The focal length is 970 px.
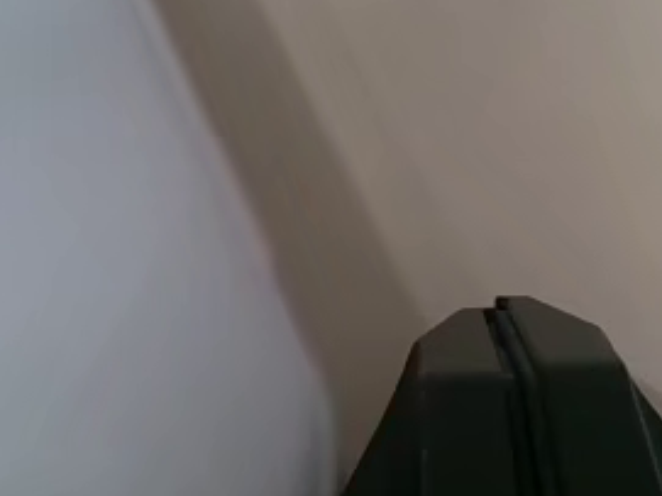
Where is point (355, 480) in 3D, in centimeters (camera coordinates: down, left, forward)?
(1.7, -0.2, 6.9)

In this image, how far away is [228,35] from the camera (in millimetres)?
120

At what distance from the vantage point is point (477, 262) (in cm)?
10.4

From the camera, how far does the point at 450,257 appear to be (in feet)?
0.342

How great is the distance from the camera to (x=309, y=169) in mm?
110

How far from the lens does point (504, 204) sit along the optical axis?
107 millimetres

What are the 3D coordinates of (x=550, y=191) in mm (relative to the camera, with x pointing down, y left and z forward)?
(-6, -25, 107)

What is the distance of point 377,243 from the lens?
4.14 inches

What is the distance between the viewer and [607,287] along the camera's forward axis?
0.332 ft

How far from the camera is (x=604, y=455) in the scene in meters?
0.066

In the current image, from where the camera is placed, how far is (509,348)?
0.080 metres
